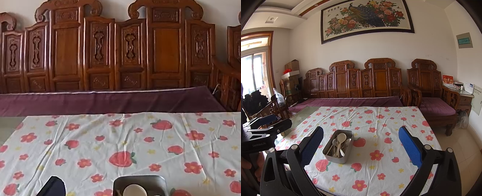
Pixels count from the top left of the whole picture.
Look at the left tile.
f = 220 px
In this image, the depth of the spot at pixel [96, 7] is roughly 4.9 ft.
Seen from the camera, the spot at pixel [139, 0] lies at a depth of 4.8 ft.
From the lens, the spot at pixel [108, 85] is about 5.2 ft away.
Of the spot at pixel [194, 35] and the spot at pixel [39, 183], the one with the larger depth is the spot at pixel [194, 35].
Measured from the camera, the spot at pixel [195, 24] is 4.7 ft away.
